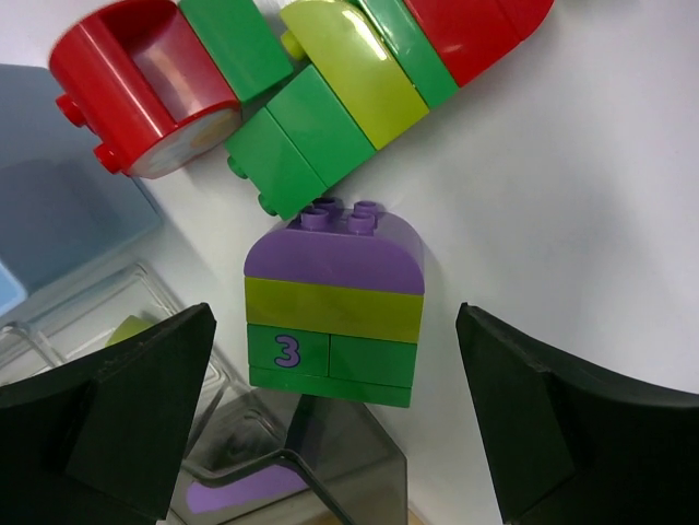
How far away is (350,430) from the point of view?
178 millimetres

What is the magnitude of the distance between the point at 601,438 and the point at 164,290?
18.2 centimetres

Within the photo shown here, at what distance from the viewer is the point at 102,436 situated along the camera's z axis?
0.278 ft

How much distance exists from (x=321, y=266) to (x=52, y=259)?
3.20 inches

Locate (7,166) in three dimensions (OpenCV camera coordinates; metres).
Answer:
(-0.104, -0.029, 0.127)

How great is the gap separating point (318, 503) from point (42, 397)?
0.640ft

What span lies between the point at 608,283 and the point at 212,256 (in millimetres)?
162

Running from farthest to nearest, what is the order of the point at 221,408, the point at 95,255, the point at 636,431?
the point at 221,408, the point at 95,255, the point at 636,431

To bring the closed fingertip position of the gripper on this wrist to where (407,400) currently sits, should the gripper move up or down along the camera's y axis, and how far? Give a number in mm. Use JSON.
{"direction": "down", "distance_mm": 34}

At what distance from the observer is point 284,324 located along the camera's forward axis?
0.157 metres

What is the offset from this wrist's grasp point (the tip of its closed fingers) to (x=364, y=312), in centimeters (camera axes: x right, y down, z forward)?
(1.0, -0.1, 0.1)

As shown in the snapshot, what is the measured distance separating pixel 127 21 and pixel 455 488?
9.14 inches

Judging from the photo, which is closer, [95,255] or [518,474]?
[518,474]

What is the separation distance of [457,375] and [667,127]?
0.122m

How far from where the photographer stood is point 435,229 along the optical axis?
167 millimetres

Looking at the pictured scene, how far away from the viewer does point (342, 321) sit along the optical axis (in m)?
0.152

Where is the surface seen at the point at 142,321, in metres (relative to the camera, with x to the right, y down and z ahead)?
(-0.097, 0.027, 0.195)

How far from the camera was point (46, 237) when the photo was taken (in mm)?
128

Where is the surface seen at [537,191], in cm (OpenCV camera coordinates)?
(6.8, -2.6, 15.6)

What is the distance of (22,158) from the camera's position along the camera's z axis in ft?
0.437

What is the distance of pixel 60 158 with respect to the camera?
0.480ft

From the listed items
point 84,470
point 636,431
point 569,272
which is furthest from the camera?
point 569,272

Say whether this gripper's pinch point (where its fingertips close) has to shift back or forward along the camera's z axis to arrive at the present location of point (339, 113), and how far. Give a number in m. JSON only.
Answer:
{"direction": "back", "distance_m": 0.022}

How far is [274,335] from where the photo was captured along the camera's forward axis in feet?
0.522

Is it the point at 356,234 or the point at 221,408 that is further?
the point at 221,408

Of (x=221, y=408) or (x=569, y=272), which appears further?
(x=221, y=408)

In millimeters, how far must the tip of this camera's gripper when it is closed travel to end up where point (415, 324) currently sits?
28
